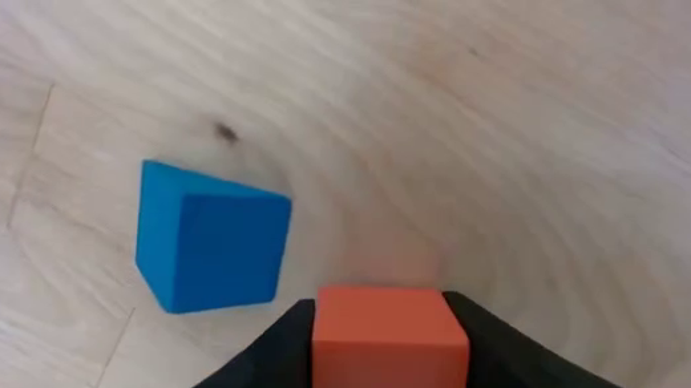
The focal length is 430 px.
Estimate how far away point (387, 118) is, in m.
0.09
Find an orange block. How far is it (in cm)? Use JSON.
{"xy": [391, 344], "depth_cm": 7.6}
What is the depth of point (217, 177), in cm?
10.1
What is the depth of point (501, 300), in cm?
9.9
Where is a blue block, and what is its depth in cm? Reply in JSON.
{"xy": [214, 221], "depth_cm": 9.0}
